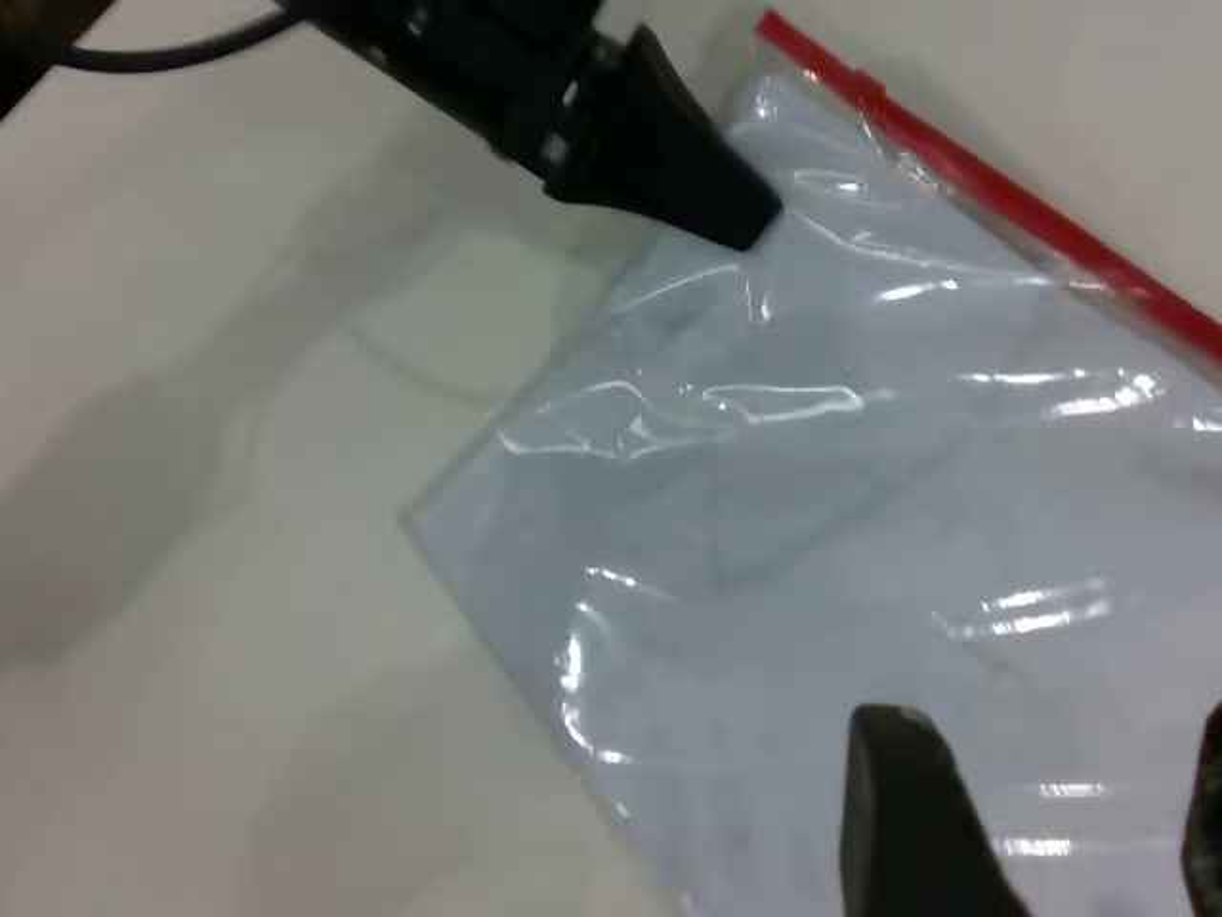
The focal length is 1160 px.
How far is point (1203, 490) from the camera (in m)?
0.327
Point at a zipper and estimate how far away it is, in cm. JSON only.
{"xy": [993, 191], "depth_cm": 39.7}
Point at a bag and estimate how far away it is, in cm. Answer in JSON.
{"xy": [821, 554], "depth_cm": 36.6}
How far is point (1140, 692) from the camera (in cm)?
31.2
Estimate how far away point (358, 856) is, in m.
0.394
